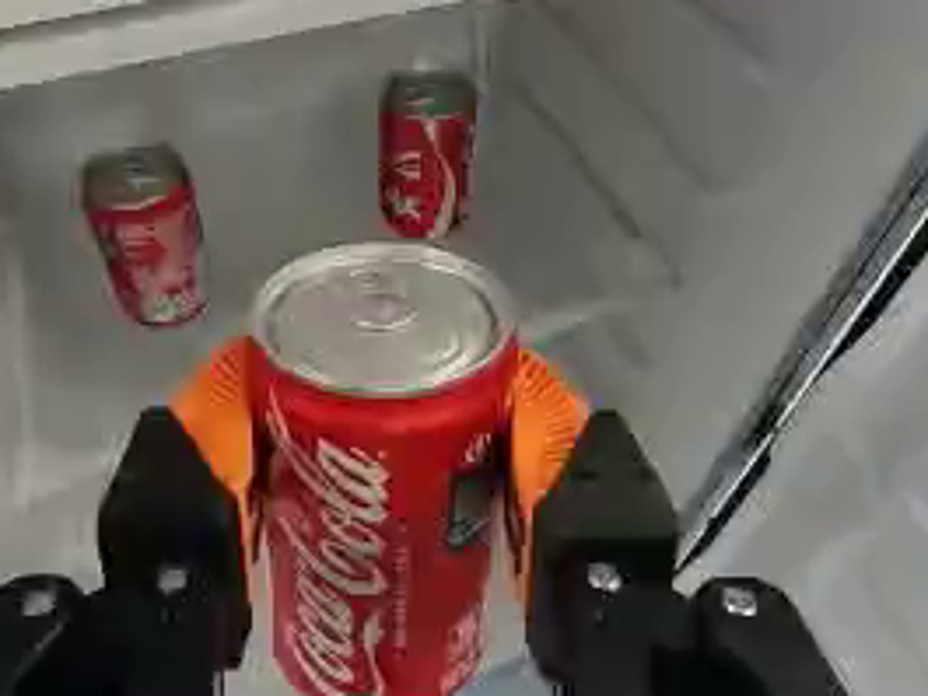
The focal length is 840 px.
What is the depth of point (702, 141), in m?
0.452
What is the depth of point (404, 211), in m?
0.533
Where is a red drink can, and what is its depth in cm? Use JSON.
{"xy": [134, 190], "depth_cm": 43.4}
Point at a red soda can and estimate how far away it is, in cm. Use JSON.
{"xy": [386, 341], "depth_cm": 17.6}
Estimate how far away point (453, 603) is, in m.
0.195
